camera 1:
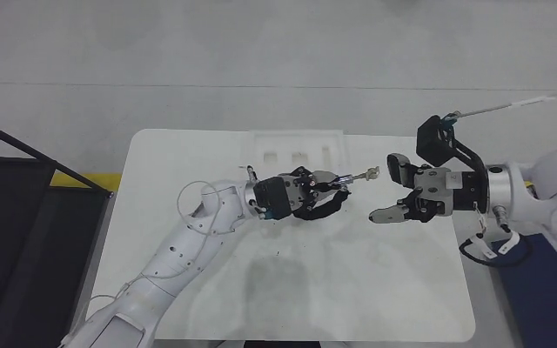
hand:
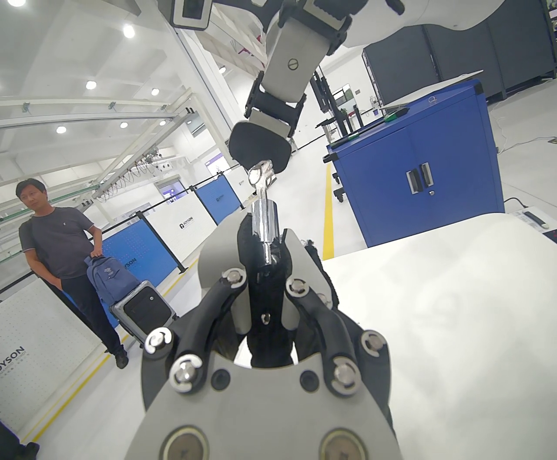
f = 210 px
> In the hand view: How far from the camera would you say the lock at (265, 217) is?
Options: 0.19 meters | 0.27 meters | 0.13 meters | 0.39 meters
0.13 meters
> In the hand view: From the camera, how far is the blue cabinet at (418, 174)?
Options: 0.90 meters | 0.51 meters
0.90 meters
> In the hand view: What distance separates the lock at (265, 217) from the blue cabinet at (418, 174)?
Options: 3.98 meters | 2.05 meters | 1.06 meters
1.06 meters
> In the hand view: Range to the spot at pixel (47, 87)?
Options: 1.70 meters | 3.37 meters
3.37 meters
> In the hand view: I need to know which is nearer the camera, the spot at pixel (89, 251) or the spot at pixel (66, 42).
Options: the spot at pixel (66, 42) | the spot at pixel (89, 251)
the spot at pixel (89, 251)
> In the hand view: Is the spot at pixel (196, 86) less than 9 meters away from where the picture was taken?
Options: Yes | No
Yes
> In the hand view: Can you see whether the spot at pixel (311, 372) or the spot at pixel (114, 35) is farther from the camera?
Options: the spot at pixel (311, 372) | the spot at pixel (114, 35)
the spot at pixel (114, 35)
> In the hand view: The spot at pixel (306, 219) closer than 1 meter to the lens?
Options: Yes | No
No
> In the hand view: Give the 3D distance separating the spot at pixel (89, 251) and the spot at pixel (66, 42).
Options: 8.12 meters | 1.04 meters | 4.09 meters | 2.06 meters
4.09 meters
